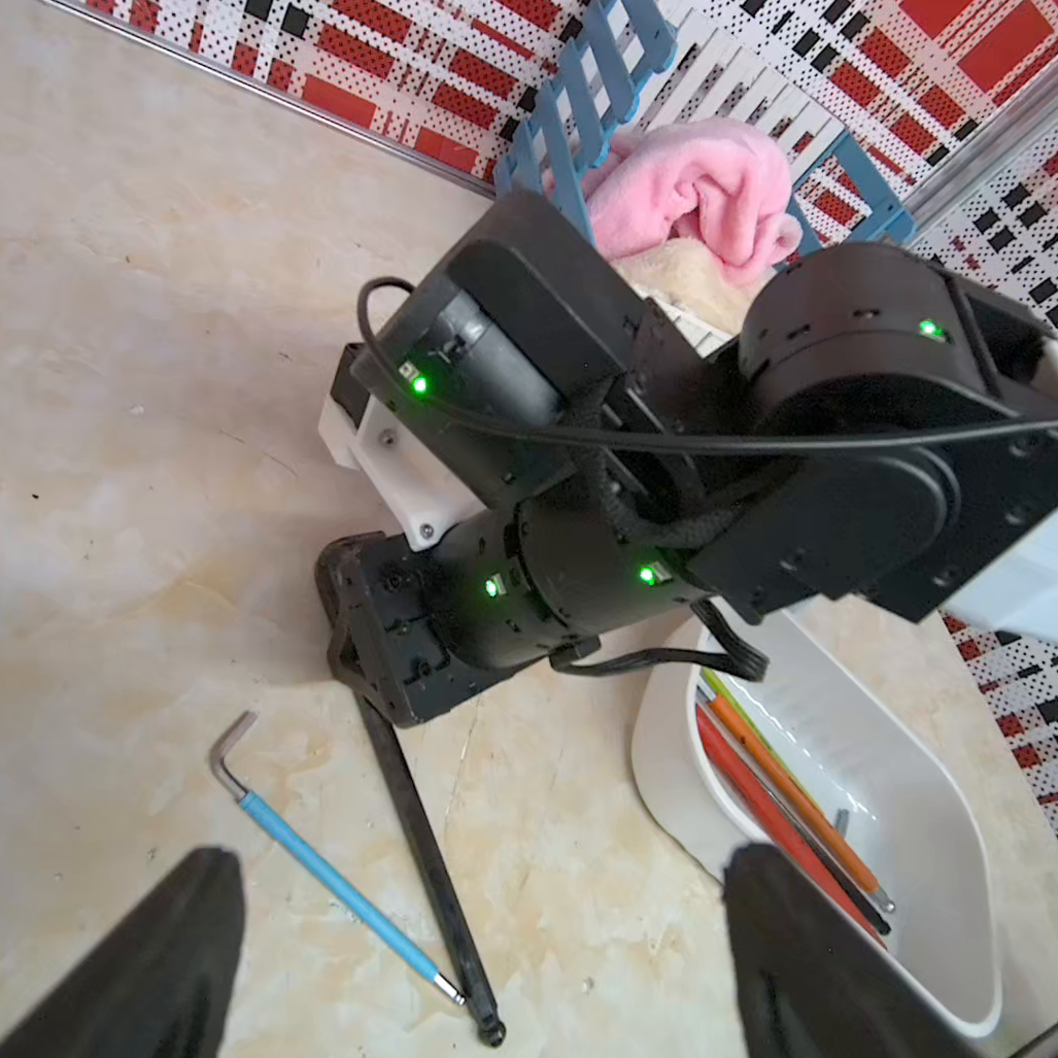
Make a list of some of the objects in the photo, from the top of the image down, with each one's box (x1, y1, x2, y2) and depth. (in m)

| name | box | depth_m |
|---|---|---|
| pink towel | [584, 118, 800, 287] | 0.557 |
| white plastic bin | [633, 614, 1001, 1038] | 0.493 |

